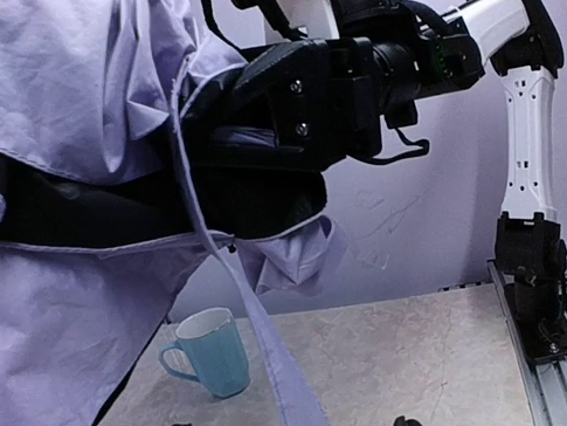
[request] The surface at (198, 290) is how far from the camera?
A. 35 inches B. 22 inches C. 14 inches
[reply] A
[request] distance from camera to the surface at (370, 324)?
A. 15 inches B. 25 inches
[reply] B
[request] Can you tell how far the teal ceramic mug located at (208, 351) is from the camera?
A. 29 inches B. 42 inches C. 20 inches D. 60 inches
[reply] C
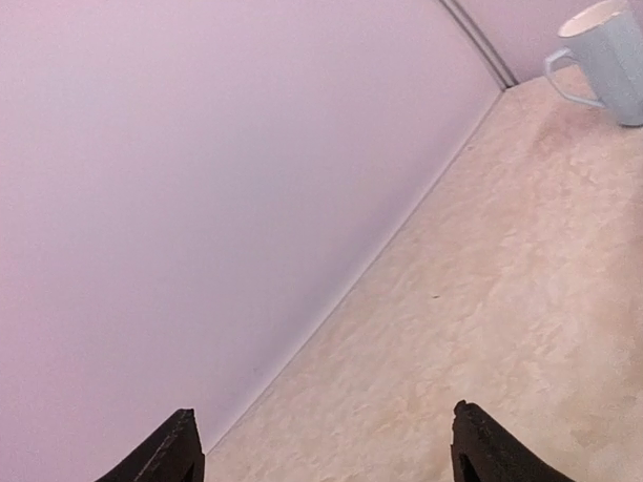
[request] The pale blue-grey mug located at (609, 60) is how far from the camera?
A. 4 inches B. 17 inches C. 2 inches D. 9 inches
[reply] D
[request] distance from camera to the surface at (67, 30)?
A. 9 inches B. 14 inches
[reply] B
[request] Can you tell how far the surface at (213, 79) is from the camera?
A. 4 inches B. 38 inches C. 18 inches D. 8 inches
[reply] C
